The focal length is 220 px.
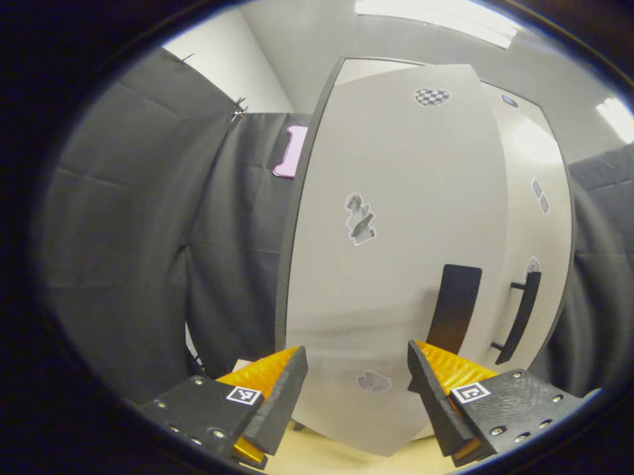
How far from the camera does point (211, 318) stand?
84.6cm

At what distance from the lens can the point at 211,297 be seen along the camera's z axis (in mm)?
859

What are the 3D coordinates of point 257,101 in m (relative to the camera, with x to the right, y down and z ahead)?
(-0.680, -1.562, 1.674)

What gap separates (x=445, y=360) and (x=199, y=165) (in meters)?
1.142

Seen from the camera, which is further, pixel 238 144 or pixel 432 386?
pixel 238 144

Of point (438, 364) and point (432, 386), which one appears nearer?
point (432, 386)

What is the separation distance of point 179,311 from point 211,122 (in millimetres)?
1073

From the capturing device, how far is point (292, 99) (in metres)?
2.357

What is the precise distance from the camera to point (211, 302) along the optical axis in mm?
857

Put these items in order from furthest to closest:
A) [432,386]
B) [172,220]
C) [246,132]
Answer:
[246,132], [172,220], [432,386]

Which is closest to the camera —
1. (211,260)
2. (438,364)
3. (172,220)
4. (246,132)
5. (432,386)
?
(432,386)

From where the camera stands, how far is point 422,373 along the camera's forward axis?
83 millimetres

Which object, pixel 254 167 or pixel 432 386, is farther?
pixel 254 167

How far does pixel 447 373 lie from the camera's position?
0.239 ft

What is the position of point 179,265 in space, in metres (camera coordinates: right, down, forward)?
(-0.630, 0.137, 0.808)

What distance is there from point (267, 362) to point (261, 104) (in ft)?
7.989

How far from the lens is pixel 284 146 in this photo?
993mm

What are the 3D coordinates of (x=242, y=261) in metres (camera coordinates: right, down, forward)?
(-0.337, 0.119, 0.896)

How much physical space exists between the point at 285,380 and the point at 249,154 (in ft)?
3.629

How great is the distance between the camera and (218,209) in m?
0.920

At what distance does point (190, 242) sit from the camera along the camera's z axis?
34.68 inches

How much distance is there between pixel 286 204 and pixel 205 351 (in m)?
0.942

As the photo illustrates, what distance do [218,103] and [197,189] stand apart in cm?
59.9
